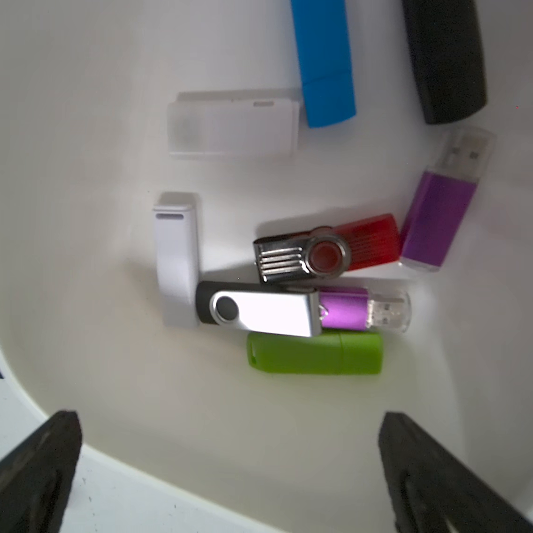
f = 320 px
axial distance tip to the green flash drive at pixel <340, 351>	42 millimeters.
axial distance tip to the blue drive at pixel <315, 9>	65 millimeters.
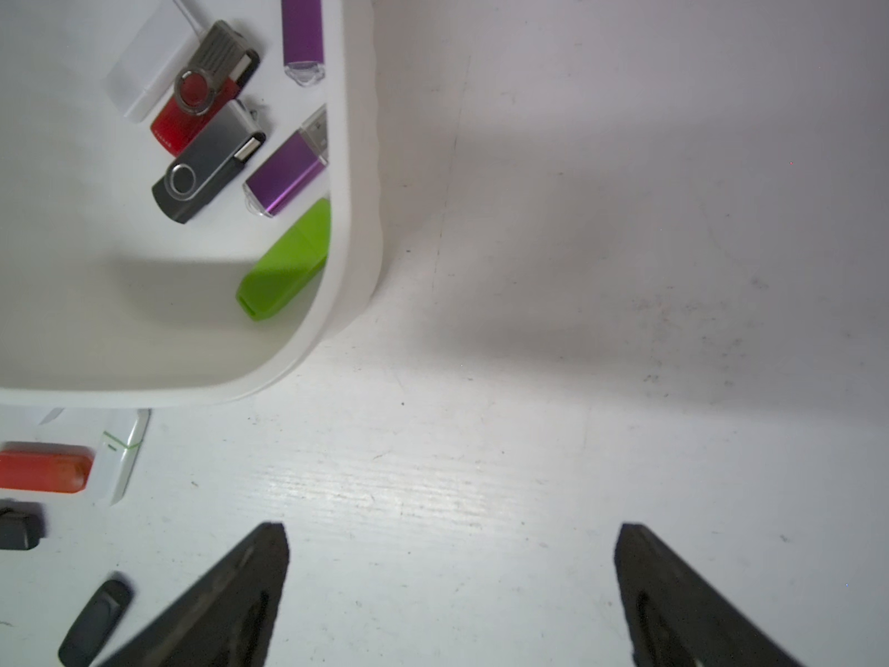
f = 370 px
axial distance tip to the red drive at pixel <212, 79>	123 millimeters.
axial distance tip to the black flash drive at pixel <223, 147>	111 millimeters.
